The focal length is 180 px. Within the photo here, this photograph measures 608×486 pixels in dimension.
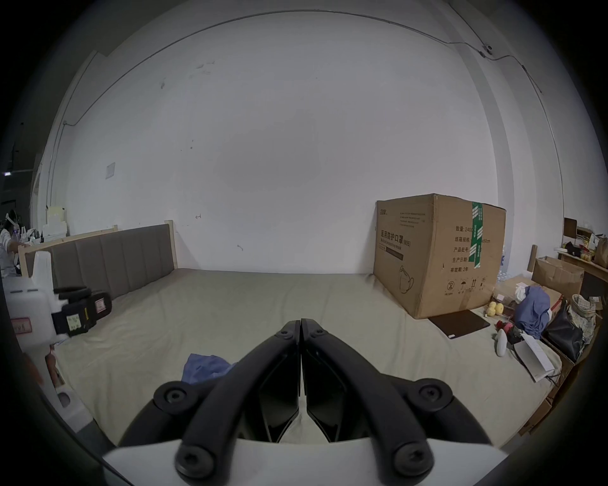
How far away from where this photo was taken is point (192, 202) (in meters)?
1.14

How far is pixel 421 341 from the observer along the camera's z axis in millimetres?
464

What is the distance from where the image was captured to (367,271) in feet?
3.95

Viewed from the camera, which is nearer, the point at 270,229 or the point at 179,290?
the point at 179,290

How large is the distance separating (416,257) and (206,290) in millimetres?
1033

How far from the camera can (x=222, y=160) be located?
109.1 centimetres

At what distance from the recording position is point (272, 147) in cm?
107.3

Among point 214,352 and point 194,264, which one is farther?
point 194,264

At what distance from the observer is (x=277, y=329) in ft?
1.91

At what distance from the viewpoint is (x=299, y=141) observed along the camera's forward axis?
3.483 feet

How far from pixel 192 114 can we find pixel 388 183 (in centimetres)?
159.0

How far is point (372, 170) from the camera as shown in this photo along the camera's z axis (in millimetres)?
1081

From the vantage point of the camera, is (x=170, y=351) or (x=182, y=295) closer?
(x=170, y=351)

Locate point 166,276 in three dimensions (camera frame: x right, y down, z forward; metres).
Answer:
(-0.963, 0.232, 1.012)

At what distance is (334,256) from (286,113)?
3.439 ft

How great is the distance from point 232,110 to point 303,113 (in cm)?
52.9

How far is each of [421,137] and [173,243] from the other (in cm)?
206.8

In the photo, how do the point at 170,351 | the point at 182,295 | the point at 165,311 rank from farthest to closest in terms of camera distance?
the point at 182,295
the point at 165,311
the point at 170,351

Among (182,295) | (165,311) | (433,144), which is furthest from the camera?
(433,144)

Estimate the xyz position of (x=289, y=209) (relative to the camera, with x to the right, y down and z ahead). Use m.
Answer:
(-0.095, -0.219, 1.142)

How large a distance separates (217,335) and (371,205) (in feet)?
3.66

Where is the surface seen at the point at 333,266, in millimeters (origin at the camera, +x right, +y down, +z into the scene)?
(201, 153, 1199)

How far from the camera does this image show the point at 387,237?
0.96 meters
